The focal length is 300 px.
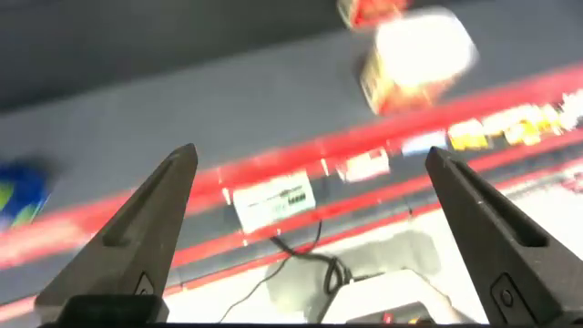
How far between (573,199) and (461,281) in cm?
67.0

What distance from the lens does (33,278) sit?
2.069ft

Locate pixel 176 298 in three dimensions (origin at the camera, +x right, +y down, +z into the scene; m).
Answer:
(-0.396, 0.477, 1.056)

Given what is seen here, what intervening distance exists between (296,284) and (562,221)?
119.3 cm

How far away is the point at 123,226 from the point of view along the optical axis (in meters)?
0.083

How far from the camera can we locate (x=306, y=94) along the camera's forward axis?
34.9 centimetres

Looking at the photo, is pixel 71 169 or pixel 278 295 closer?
pixel 71 169

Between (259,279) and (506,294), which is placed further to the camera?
(259,279)

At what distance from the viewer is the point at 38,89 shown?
13.72 inches

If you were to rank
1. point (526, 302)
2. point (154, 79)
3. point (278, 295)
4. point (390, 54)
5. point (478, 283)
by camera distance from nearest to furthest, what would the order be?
point (526, 302) → point (478, 283) → point (390, 54) → point (154, 79) → point (278, 295)

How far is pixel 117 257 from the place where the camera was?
74 mm

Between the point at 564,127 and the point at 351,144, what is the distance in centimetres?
78.8

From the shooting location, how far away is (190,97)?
1.131ft

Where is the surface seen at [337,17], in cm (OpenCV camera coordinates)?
(6.6, -19.4, 39.5)

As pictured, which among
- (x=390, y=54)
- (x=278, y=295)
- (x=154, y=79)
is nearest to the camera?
(x=390, y=54)

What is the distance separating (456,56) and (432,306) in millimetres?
908

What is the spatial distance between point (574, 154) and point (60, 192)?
1.669 meters

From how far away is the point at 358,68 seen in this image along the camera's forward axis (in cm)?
36.7

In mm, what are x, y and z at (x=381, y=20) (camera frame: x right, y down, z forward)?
(124, -190, 393)

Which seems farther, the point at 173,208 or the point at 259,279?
the point at 259,279

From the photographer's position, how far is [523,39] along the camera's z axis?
1.180ft

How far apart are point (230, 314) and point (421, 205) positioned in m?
0.826

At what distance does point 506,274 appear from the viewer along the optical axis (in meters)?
0.077
